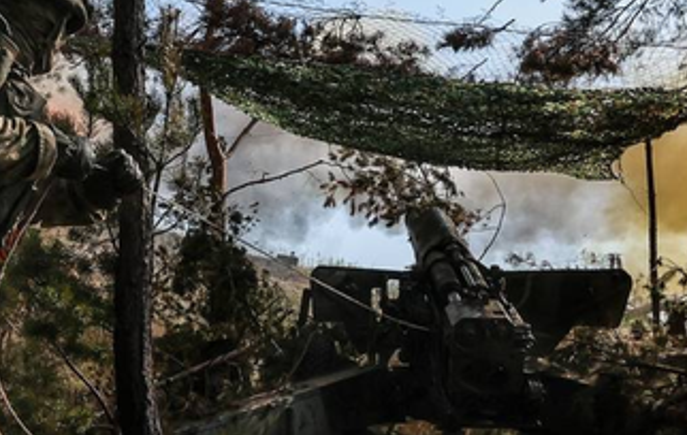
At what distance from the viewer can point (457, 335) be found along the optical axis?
626cm

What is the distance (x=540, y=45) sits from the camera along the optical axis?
24.7 feet

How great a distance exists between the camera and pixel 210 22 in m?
6.88

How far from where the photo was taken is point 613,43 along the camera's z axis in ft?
27.1

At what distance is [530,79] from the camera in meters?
6.69

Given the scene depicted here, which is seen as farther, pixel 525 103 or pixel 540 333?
pixel 540 333

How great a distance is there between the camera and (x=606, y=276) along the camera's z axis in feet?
26.5

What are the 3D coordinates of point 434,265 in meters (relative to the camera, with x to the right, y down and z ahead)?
(0.67, 0.36, 7.19)

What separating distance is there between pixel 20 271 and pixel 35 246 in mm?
220

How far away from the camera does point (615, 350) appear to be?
7.58 meters

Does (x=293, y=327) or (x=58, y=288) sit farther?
(x=293, y=327)

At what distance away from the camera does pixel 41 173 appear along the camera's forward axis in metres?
2.93

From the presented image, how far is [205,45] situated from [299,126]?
1067 mm

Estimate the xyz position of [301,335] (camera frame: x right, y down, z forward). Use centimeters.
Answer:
(-35, 99, 796)

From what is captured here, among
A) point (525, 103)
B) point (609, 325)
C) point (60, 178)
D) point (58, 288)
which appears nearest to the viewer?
point (60, 178)

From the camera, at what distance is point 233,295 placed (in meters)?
7.52

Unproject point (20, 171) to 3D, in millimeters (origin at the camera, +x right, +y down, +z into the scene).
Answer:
(-979, -139, 2872)

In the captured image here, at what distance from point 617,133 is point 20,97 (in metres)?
4.70

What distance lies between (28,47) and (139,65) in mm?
1724

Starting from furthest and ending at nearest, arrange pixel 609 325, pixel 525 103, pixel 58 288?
1. pixel 609 325
2. pixel 525 103
3. pixel 58 288

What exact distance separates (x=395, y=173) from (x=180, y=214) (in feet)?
16.0

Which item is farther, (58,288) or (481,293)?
(481,293)

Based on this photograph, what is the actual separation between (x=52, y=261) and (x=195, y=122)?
3.74 feet
